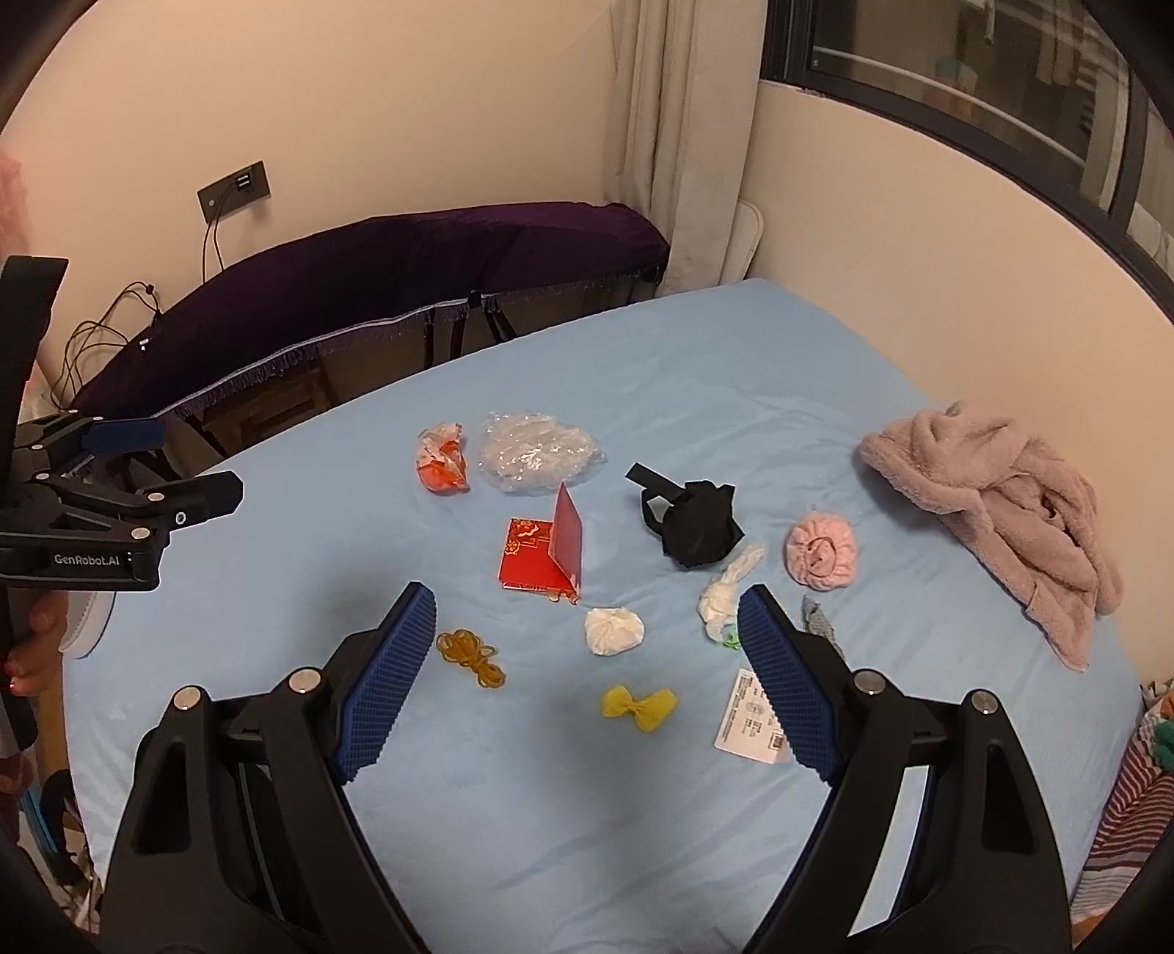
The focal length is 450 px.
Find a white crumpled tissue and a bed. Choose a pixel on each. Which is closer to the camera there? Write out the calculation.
White crumpled tissue: at (613, 630), depth ≈ 41.6 cm
Bed: at (734, 382), depth ≈ 68.6 cm
Depths: 41.6 < 68.6
Closer to the camera: white crumpled tissue
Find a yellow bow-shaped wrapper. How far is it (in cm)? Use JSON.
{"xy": [640, 707], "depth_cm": 37.7}
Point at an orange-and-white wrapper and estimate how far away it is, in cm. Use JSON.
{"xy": [442, 468], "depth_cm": 51.3}
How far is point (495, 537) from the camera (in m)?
0.501
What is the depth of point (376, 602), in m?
0.443
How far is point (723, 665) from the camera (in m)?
0.407
